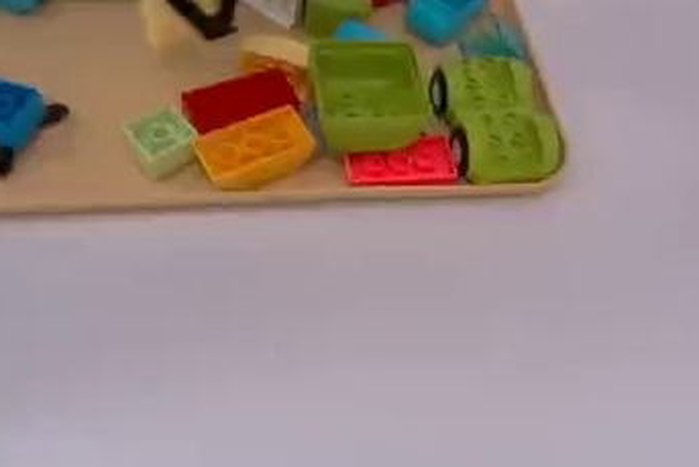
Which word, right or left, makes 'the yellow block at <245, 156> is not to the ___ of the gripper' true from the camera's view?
right

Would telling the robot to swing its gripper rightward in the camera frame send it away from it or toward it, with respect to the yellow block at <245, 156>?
away from it

